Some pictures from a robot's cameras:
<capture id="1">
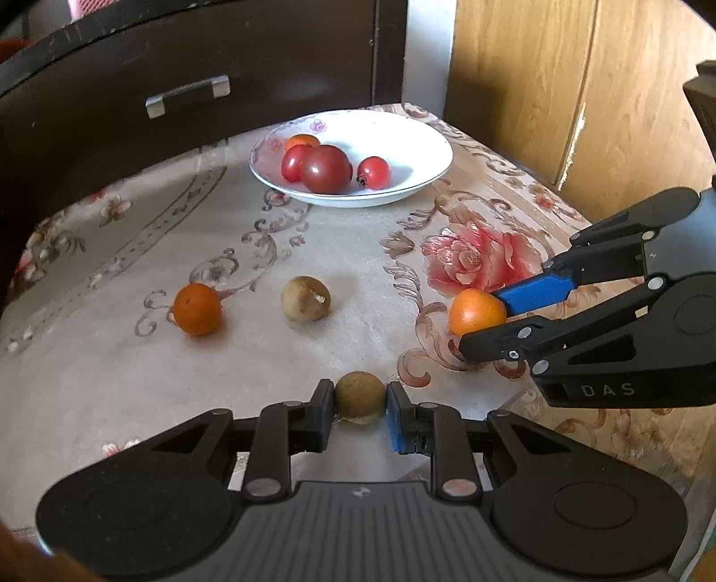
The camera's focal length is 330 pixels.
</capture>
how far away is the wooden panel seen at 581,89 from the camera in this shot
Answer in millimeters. 466 mm.
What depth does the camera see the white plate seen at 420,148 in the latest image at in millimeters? 301 mm or so.
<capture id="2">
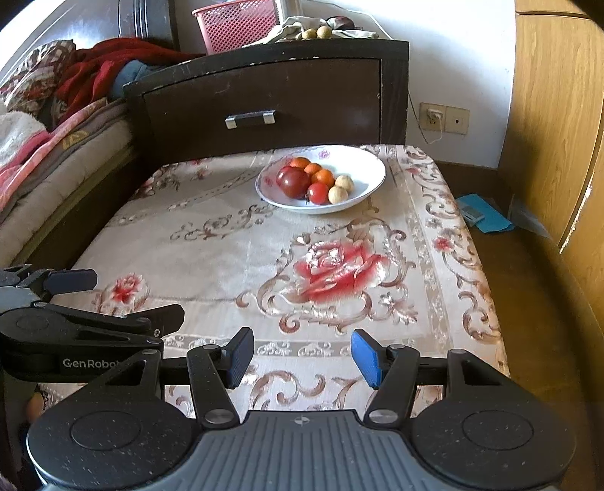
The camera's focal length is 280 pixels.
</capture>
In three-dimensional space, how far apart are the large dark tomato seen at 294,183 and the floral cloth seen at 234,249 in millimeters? About 117 mm.
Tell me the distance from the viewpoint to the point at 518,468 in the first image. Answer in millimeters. Around 63 mm.
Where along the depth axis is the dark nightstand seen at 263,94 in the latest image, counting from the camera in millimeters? 419 mm from the camera.
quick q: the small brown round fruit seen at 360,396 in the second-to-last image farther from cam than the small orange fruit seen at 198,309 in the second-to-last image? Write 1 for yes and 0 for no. 0
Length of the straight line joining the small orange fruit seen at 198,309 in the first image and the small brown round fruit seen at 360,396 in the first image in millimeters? Roughly 107 mm in a straight line.
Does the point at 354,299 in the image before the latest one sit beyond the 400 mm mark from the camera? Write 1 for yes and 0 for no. 0
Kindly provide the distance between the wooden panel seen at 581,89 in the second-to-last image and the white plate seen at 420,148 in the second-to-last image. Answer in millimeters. The distance is about 536 mm.
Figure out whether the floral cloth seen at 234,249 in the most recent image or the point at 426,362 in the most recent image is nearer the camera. The closer one is the point at 426,362 in the most recent image.
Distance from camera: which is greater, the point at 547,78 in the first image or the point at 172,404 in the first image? It would be the point at 547,78 in the first image.
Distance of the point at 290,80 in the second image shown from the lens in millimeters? Roughly 396 mm from the viewpoint.
